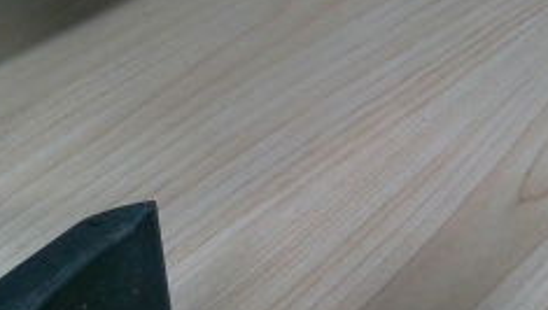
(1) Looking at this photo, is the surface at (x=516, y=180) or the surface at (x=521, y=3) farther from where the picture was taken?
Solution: the surface at (x=521, y=3)
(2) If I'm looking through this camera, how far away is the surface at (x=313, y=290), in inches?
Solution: about 8.7 in
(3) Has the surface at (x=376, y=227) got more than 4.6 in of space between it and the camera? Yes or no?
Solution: yes
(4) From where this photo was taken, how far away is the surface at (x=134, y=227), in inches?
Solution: about 3.4 in
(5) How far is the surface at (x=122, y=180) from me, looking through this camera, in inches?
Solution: about 11.5 in
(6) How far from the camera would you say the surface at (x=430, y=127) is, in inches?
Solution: about 10.7 in
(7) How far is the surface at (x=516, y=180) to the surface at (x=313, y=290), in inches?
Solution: about 4.5 in
